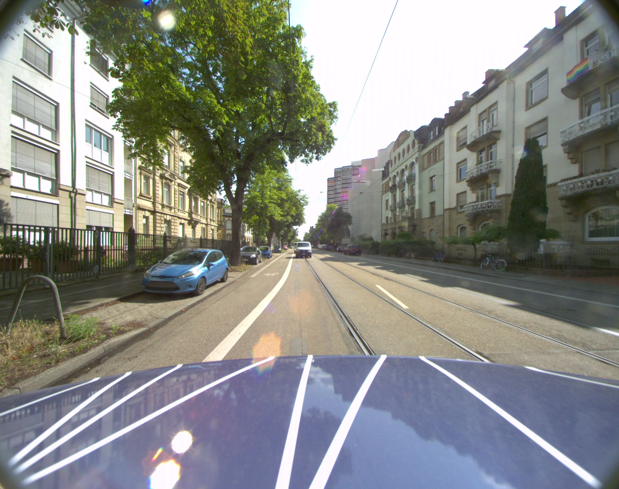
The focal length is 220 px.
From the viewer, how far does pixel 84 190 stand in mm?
14102

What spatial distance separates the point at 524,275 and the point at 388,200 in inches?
1369

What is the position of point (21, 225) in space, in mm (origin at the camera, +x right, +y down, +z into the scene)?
(-14631, -1105, 11004)

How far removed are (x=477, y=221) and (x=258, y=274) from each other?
21.8 metres

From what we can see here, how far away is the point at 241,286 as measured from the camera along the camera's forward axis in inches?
367

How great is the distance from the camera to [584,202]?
13444mm

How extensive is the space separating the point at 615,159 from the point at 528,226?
6547 millimetres

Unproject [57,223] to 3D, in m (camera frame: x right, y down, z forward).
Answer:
(-14.67, -1.38, 12.60)

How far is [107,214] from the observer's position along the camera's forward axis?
52.4 feet

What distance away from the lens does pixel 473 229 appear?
21.6m

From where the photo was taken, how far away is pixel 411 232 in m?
31.5

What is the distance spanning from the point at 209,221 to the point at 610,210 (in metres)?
39.8

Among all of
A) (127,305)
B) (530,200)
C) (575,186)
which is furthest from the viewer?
(575,186)

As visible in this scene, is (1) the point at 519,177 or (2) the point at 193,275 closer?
(2) the point at 193,275

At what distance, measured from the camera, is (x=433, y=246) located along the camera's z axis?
2627cm

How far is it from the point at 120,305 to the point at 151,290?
87 centimetres

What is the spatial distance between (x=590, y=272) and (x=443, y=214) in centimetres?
1746

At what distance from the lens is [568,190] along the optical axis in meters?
13.5

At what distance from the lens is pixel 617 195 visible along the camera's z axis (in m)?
11.5

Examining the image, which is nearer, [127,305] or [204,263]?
[127,305]

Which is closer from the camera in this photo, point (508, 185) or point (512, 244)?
point (512, 244)

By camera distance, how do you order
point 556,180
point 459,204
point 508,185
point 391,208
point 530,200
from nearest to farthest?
point 530,200 → point 556,180 → point 508,185 → point 459,204 → point 391,208

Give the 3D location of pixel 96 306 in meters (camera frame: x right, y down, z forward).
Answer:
(-5.54, 1.54, 5.61)
